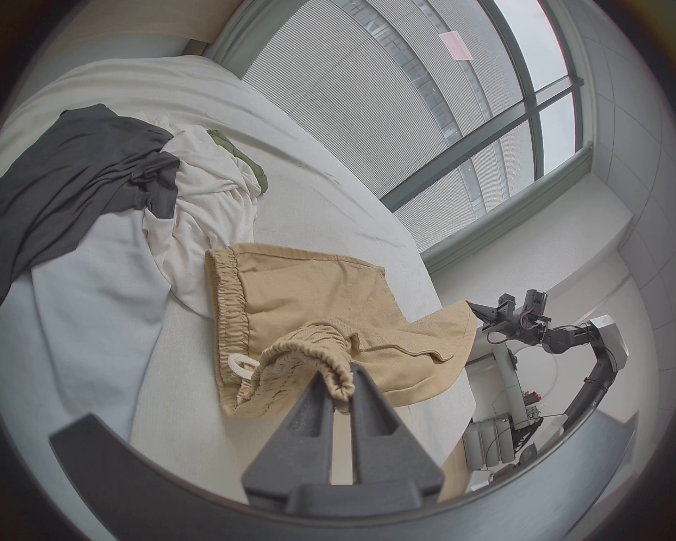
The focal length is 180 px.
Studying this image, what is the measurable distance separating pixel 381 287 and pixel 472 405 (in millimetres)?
938

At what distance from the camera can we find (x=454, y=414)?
47.8 centimetres

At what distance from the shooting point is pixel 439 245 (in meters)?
1.69

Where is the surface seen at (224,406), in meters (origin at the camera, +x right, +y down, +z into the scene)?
(-0.102, 0.123, 0.124)

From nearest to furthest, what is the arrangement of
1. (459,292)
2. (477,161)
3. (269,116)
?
1. (269,116)
2. (477,161)
3. (459,292)

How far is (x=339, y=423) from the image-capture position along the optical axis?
20.3cm

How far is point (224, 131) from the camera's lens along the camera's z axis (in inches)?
11.80

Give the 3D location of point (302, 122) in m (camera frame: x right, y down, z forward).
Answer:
(-0.210, -0.900, 0.901)

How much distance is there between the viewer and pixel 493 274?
1.52m

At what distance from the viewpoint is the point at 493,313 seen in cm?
34.2

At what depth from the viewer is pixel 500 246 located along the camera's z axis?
4.982 ft

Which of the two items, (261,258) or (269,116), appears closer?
(261,258)

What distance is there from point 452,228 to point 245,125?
183.8 cm

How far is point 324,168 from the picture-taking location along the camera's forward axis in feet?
2.21

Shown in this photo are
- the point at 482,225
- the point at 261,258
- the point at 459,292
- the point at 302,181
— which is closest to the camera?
the point at 261,258

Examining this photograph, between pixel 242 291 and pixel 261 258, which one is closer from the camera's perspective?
pixel 242 291

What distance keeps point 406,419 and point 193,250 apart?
0.46 metres

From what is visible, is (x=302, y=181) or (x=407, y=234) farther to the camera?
(x=407, y=234)

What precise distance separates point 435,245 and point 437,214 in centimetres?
37.7

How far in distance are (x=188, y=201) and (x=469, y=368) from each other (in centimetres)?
273.0

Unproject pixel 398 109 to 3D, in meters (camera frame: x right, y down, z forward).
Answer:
(0.391, -1.029, 0.887)

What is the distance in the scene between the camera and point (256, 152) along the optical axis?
0.37 meters

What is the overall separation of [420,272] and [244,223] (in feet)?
3.39
